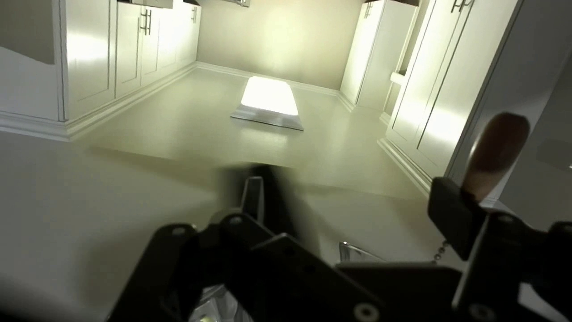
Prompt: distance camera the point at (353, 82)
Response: It's roughly 353.2 centimeters from the lens.

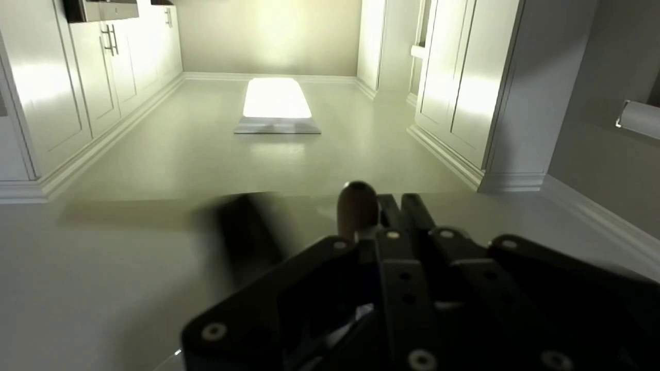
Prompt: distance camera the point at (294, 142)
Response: It's roughly 212.7 centimeters from the lens.

